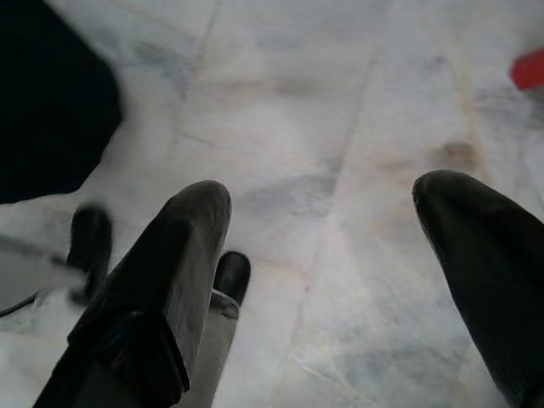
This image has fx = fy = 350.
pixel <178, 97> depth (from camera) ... 644 millimetres
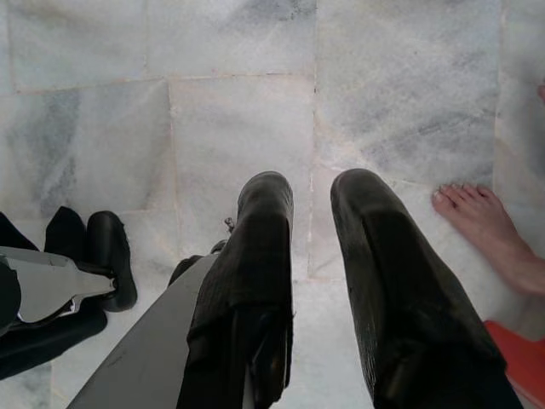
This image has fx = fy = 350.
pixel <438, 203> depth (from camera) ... 611 millimetres
